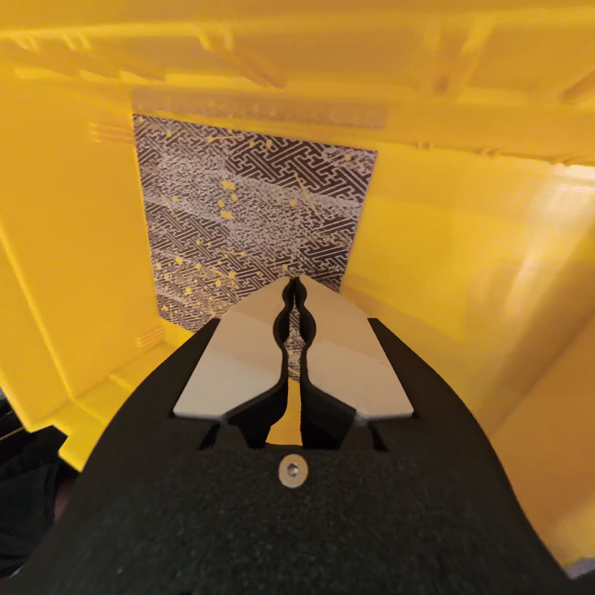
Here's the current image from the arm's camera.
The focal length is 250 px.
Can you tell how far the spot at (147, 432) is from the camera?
59mm.
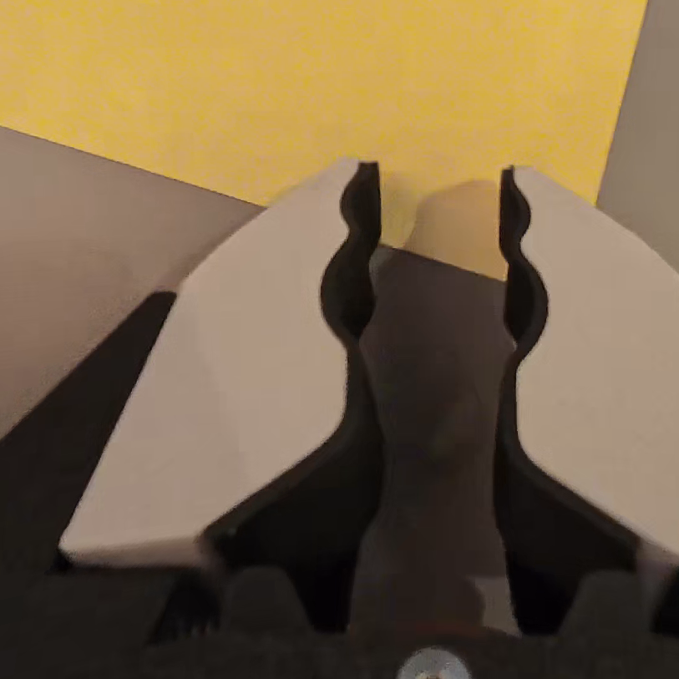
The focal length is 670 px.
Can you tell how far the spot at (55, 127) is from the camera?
150mm.
